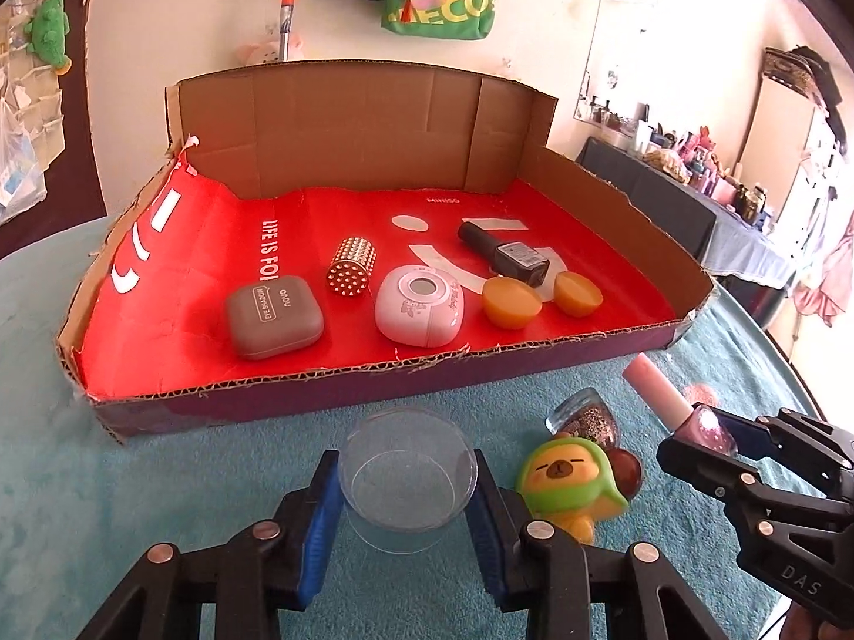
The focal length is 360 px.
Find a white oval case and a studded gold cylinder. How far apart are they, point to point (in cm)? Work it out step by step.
White oval case: pixel (420, 314), depth ≈ 17.4 cm
Studded gold cylinder: pixel (352, 267), depth ≈ 19.5 cm
Offset across the image ≈ 4.7 cm
Depth offset = 19.5 − 17.4 = 2.1 cm
Distance = √(offset across the image² + depth offset²) = √(4.7² + 2.1²) = 5.1 cm
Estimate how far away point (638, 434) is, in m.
0.17
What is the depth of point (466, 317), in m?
0.21
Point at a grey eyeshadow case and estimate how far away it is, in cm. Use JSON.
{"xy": [275, 324], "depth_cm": 16.6}
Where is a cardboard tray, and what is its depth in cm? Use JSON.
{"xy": [380, 384], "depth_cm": 14.3}
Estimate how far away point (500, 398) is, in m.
0.18
